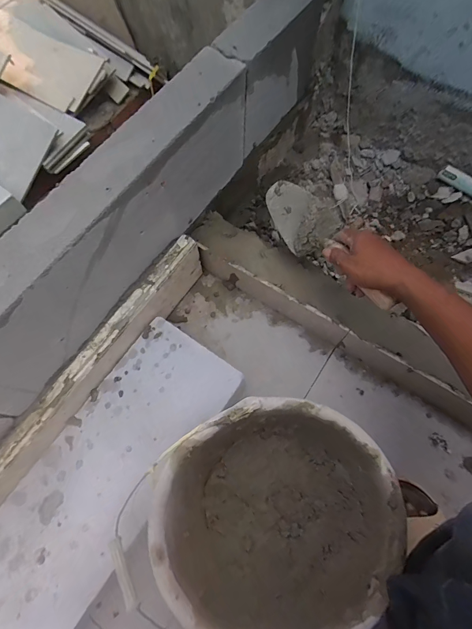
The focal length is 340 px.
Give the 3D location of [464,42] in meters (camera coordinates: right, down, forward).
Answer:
(0.400, -0.476, 0.588)

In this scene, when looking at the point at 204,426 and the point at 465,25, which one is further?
the point at 465,25

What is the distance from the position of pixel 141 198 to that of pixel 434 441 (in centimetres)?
61.9

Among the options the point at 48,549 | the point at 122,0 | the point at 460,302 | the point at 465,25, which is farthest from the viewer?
the point at 122,0

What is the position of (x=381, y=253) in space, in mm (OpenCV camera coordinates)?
(185, -78, 428)

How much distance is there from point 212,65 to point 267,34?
103mm

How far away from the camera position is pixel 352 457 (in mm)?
453

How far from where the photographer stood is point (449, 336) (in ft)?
1.270

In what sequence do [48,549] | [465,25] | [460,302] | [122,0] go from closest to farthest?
[460,302], [48,549], [465,25], [122,0]

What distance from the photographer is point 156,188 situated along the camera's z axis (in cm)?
47.8

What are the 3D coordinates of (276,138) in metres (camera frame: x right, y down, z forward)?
(0.087, -0.383, 0.731)

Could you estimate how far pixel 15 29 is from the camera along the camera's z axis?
1.118 meters

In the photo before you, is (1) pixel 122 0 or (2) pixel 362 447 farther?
(1) pixel 122 0

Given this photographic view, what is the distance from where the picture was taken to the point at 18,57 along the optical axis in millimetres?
1084

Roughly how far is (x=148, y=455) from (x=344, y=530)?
0.303 metres

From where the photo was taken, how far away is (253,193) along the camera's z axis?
777 mm

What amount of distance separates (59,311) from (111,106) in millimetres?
1008

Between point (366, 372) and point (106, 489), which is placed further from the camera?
point (366, 372)

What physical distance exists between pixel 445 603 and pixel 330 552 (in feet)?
0.873

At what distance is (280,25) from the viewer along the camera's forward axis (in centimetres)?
51.2

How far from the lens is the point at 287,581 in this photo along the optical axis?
46.7 centimetres

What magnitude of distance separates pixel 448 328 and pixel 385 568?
27.7 cm

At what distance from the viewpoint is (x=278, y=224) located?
57.8 cm
